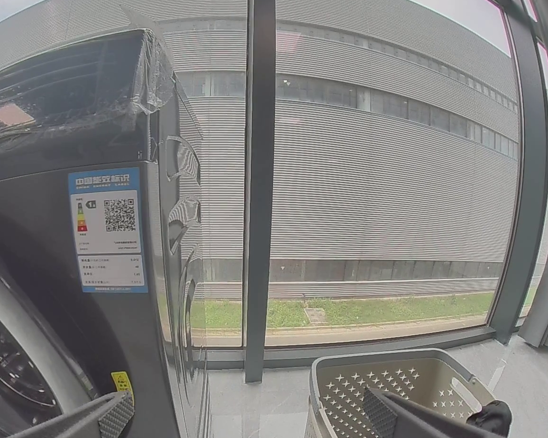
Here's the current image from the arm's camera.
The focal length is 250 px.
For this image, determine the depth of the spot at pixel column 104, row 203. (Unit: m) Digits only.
0.174
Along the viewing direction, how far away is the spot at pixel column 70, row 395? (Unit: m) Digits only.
0.147
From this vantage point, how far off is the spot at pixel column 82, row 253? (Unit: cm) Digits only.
17.4
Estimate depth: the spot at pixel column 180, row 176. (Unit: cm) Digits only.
31.0
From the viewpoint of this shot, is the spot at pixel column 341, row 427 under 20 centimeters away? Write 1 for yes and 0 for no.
0
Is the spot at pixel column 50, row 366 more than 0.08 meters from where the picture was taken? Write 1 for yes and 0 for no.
1
